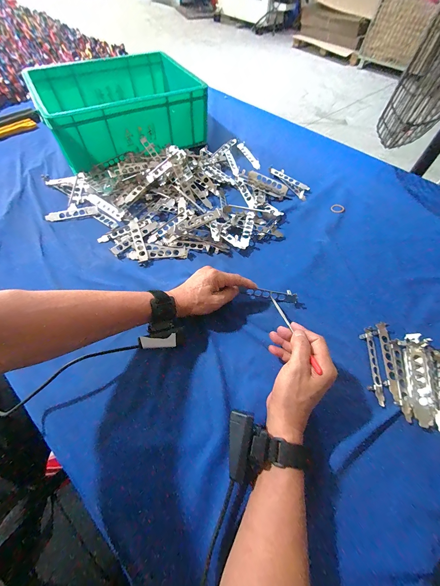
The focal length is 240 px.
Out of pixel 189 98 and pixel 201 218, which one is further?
pixel 189 98

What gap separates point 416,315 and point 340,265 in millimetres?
158

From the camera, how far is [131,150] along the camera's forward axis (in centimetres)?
64.0

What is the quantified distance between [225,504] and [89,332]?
0.26m

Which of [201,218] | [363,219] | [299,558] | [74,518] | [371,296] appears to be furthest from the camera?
[363,219]

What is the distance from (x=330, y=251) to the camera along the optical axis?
51.9 centimetres

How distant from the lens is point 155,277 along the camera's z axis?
46.9 cm

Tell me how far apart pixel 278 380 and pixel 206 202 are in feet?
1.52

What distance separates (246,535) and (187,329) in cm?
25.8

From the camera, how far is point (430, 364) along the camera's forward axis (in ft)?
1.22

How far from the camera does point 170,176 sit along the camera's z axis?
1.959 feet

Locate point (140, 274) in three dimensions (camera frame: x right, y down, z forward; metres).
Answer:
(-0.158, -0.036, 0.468)

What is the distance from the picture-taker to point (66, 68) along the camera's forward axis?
2.250ft

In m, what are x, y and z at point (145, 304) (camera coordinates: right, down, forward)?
(-0.107, 0.017, 0.335)

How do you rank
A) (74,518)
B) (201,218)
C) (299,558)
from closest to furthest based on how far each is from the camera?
(299,558) < (74,518) < (201,218)

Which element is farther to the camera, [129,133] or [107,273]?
[129,133]

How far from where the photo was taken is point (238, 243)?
1.635 feet

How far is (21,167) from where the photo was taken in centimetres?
65.5

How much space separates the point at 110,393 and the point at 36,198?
53.7 centimetres

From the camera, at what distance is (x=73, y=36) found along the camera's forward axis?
1.22 m

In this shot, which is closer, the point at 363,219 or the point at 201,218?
the point at 201,218

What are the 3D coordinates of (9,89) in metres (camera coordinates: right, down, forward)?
(-0.774, -0.751, 0.869)

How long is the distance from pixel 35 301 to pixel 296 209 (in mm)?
553
